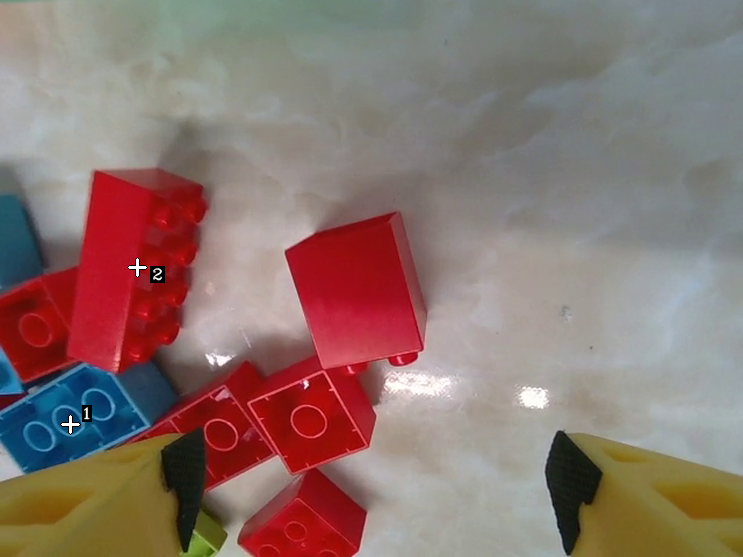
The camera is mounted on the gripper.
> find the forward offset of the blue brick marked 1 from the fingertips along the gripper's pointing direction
6.3 cm
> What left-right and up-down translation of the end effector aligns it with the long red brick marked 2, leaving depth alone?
7.2 cm left; 1.6 cm up
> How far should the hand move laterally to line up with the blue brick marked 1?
11.5 cm left
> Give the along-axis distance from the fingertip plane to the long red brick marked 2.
5.9 cm
